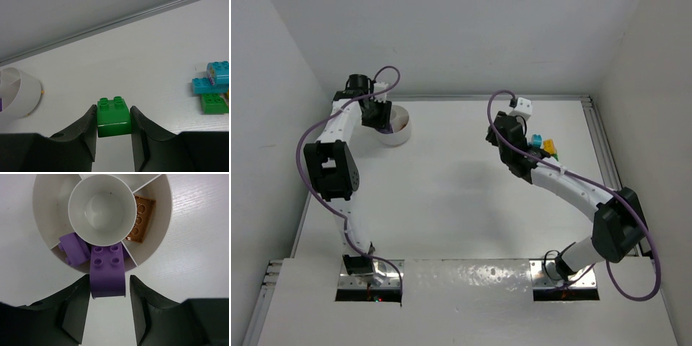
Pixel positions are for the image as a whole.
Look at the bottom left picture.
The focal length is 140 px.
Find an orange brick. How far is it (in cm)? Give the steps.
Pixel: (142, 218)
Edge pixels: (135, 241), (145, 197)
Size in the image = sqrt((145 - 135)**2 + (241 - 197)**2) = 45 px
Real size ~ 6.0 cm
Distance = focal length * real size / size in the image = 140 * 6.0 / 45 = 18.7 cm
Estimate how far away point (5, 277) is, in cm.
26.3
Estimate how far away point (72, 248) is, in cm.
14.4
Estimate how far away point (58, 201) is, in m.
0.206
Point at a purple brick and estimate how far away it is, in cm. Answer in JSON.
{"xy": [107, 270], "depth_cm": 12.9}
